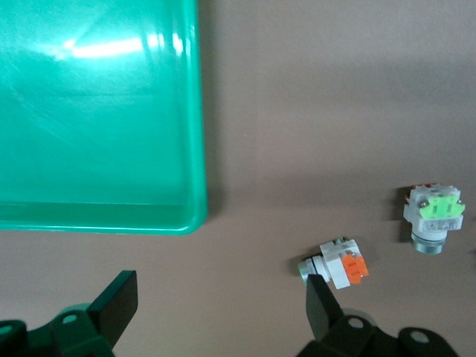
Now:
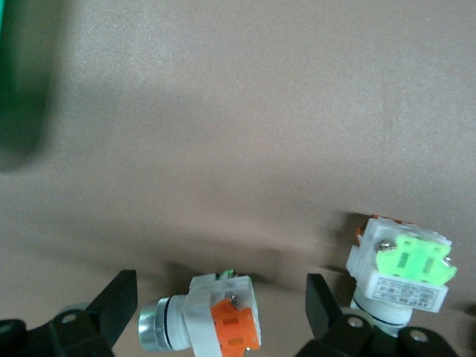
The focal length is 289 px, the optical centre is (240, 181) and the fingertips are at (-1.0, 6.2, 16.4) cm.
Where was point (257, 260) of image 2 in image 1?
[352, 228]
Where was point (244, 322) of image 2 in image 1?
[359, 263]
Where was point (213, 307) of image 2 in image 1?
[342, 259]
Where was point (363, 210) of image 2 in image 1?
[405, 184]
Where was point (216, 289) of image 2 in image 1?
[339, 250]
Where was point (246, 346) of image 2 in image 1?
[361, 274]
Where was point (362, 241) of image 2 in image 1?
[409, 202]
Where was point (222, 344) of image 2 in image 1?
[348, 276]
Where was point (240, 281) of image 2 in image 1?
[350, 243]
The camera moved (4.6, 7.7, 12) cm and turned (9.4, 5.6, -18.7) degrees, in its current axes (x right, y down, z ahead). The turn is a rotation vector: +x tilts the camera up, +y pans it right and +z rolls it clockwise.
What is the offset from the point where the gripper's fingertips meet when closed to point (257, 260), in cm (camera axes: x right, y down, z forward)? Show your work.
In image 1: (352, 228)
Lens distortion: small
Corrected for the turn = (352, 228) rotated by (-9.4, -5.6, 18.7) degrees = (297, 306)
Parallax in y = 306 - 260 = 46 px
Pixels from centre = 306 - 181 = 125 px
Depth = (focal length * move down - pixels from centre * move ahead) / parallax = (289 * 7.7 - 125 * 12) / 46 = (2225.3 - 1500) / 46 = 725.3 / 46 = 15.8 cm
Right of the camera = (x - centre x) * depth / focal length = (257 - 240) * 15.8 / 289 = 0.9 cm
Down from the camera = (y - centre y) * depth / focal length = (260 - 181) * 15.8 / 289 = 4.3 cm
Offset = (right, down, depth) - fingertips = (0.9, 4.3, 15.8) - (-1.0, 6.2, 16.4) = (1.9, -1.9, -0.6) cm
Is that point where the fingertips would close? no
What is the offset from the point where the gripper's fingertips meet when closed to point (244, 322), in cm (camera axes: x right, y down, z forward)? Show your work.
In image 1: (359, 263)
Lens distortion: small
Corrected for the turn = (359, 263) rotated by (-9.4, -5.6, 18.7) degrees = (294, 345)
Parallax in x = 294 - 244 = 50 px
Pixels from centre = 294 - 240 = 54 px
Depth = (focal length * move right - pixels from centre * move ahead) / parallax = (289 * 4.6 - 54 * 12) / 50 = (1329.4 - 648) / 50 = 681.4 / 50 = 13.6 cm
Right of the camera = (x - centre x) * depth / focal length = (244 - 240) * 13.6 / 289 = 0.2 cm
Down from the camera = (y - centre y) * depth / focal length = (322 - 181) * 13.6 / 289 = 6.6 cm
Offset = (right, down, depth) - fingertips = (0.2, 6.6, 13.6) - (-1.0, 6.2, 16.4) = (1.2, 0.4, -2.8) cm
Is that point where the fingertips would close? maybe
